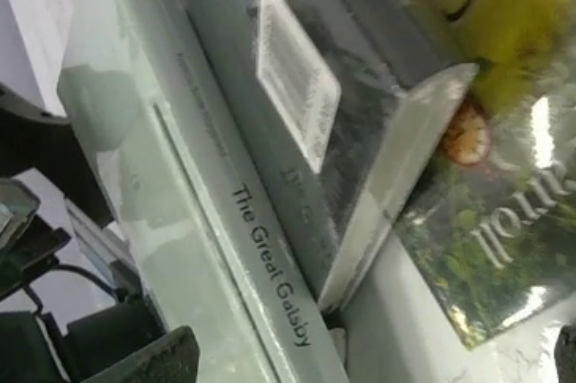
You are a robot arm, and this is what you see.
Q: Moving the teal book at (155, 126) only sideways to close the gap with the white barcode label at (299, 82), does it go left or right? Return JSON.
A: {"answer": "right"}
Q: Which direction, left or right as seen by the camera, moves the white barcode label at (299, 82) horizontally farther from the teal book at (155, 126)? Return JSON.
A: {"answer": "right"}
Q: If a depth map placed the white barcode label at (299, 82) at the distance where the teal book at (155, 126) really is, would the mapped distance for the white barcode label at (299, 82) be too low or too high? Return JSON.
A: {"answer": "too high"}
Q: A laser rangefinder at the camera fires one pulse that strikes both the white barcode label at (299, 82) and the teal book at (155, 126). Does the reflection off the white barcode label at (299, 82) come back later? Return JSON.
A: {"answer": "no"}
